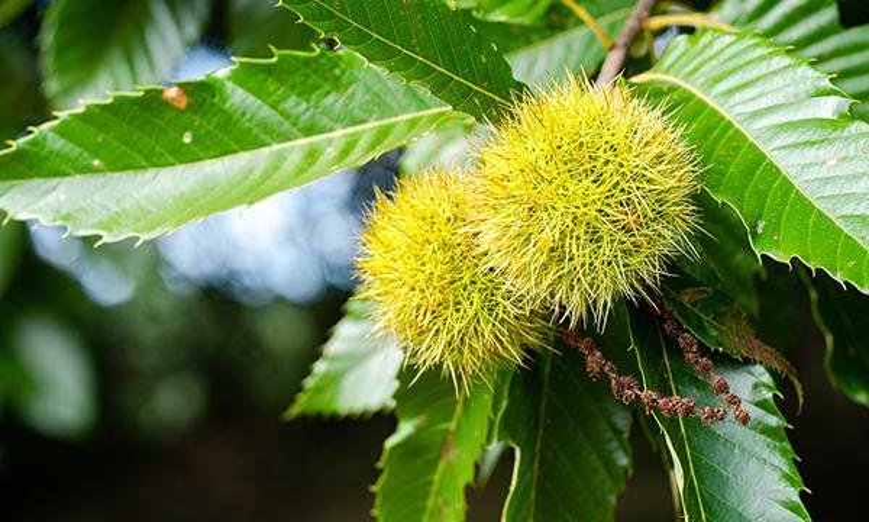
**To pick up the yellow-green chestnut husk at (584, 200), how wide is it across?**
60 mm

**What's the camera depth reading for the yellow-green chestnut husk at (584, 200)?**
344 mm

